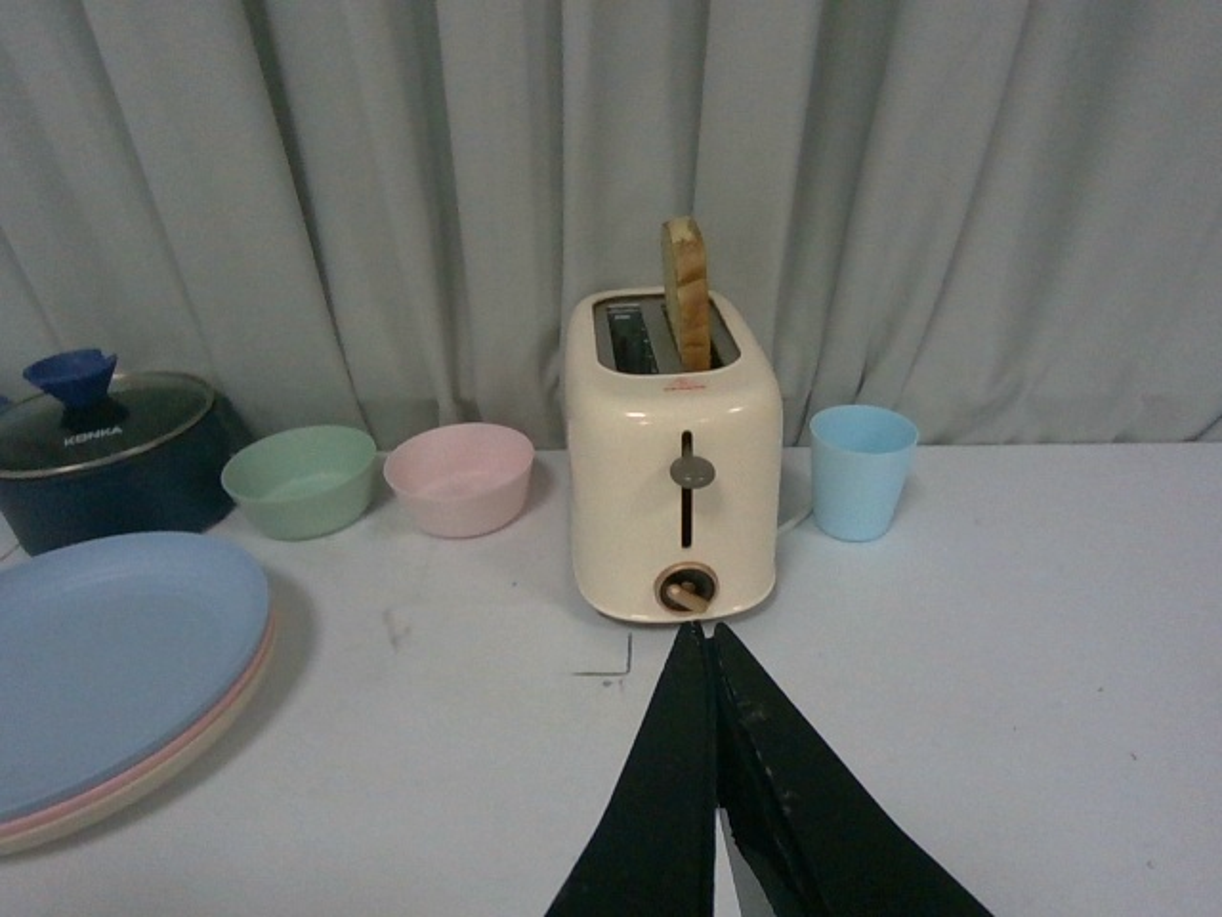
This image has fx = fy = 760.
The span of the light blue cup at (x=860, y=486) from edge to edge is 64 millimetres.
The 3D distance between the blue plate at (x=128, y=631) and the light blue cup at (x=860, y=486) comes to 505 millimetres.
